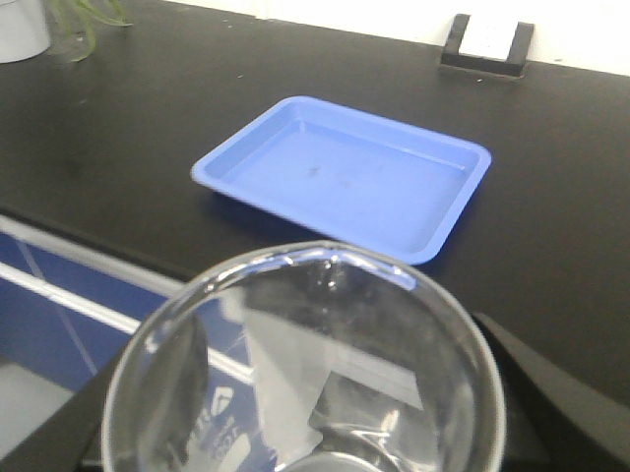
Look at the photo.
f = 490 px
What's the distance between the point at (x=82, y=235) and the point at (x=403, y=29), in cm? 75.8 cm.
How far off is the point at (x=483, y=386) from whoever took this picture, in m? 0.094 m.
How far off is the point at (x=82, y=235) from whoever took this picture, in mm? 580 mm.
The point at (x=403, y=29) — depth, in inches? 40.1 in.
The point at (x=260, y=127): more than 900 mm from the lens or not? No.
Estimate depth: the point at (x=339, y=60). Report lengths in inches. 37.3 in.
